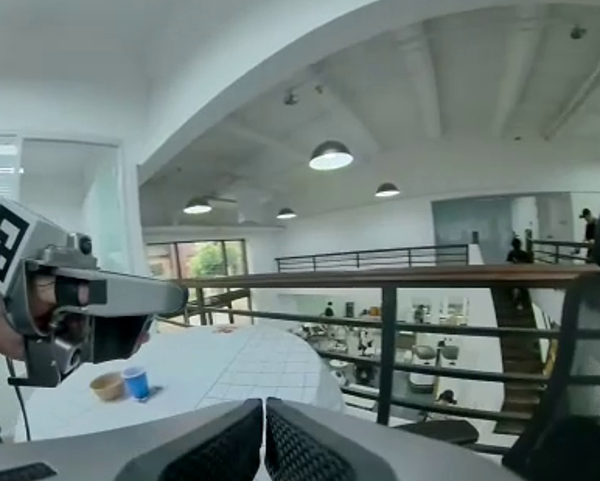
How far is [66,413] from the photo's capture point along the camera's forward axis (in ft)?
1.048

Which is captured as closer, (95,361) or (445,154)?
(95,361)

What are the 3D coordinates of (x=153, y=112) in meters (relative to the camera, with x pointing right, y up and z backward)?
(-1.376, 1.312, -1.946)

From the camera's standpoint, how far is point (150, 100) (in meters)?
2.018

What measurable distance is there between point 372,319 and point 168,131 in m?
2.029

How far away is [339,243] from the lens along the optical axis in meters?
7.078

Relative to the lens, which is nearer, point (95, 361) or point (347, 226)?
point (95, 361)

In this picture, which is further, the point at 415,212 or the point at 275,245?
the point at 275,245

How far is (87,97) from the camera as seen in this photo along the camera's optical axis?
1.557m

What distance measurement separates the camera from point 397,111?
4.366 meters

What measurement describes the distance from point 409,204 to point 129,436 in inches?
268.55

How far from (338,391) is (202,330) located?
717 millimetres

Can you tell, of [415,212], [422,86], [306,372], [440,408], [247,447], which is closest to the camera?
[247,447]

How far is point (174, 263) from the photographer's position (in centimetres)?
563.3

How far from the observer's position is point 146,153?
1.951 metres

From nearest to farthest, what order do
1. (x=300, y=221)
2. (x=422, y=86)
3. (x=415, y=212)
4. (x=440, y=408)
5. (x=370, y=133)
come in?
(x=440, y=408) → (x=422, y=86) → (x=370, y=133) → (x=415, y=212) → (x=300, y=221)

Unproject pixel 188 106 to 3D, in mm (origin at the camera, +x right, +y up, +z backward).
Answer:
(-799, 1045, -1580)

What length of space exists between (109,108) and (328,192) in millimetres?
5785

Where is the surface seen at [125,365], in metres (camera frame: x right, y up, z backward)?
(-0.646, -0.444, -0.640)

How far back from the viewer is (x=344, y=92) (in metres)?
3.734

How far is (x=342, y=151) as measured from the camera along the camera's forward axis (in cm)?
274.7

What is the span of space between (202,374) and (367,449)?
70.9 centimetres

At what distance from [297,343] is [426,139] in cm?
653.0
